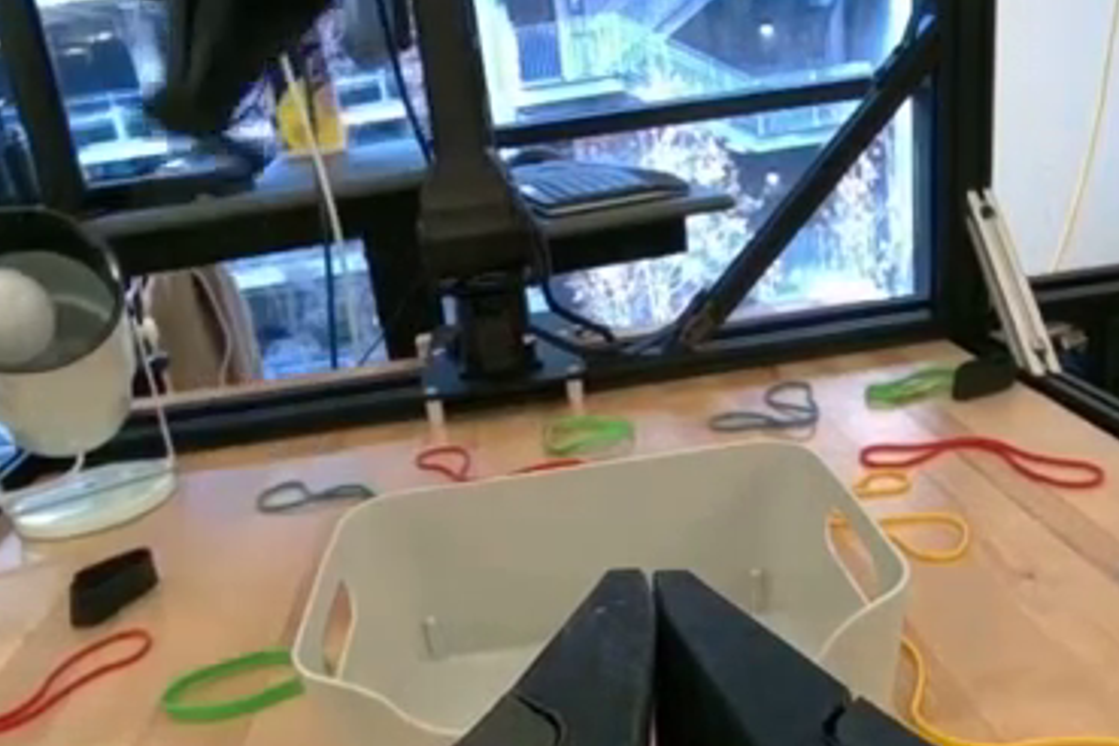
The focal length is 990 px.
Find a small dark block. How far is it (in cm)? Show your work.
Pixel: (113, 580)
Edges: (71, 607), (153, 567)
Span in the image = √((153 − 71)² + (607 − 567)²) = 91 px
True span ≈ 4.7 cm
Depth = focal length × true span / span in the image = 990 × 4.7 / 91 = 51.1 cm
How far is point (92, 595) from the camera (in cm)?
51.0
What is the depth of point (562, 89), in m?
2.66
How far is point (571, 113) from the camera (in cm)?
268.4
